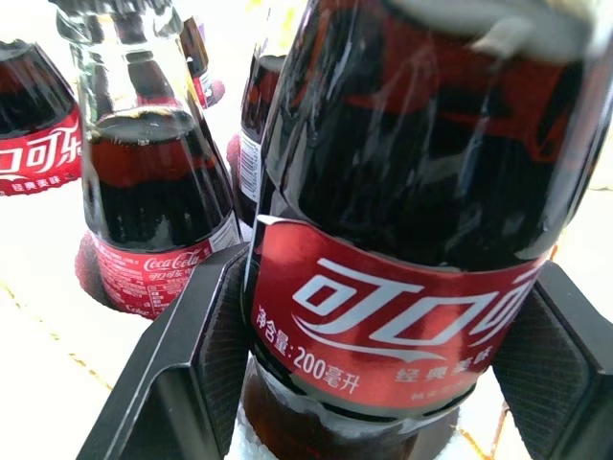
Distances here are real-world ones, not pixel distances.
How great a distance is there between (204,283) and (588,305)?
0.068 m

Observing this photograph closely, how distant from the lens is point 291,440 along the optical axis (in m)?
0.083

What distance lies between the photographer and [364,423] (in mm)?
68

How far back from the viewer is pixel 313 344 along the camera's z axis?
0.062 metres

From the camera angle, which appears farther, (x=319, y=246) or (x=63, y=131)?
(x=63, y=131)

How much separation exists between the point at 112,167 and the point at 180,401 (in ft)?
0.272

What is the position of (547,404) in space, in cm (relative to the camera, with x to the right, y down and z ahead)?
(4.2, 3.0, 6.4)

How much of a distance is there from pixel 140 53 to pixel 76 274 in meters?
0.081

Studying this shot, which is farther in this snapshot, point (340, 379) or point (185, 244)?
point (185, 244)

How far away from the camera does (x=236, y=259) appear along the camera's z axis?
0.079 m

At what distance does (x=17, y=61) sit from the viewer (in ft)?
0.472

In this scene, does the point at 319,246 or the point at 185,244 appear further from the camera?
the point at 185,244

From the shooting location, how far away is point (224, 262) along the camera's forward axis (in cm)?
7.7

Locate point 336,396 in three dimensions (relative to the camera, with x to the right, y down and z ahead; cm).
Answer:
(0.6, 2.8, 6.5)

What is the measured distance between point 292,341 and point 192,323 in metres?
0.017

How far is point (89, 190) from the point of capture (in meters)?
0.122

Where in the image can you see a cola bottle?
[422,192]

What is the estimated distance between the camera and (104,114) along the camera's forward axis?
0.111m
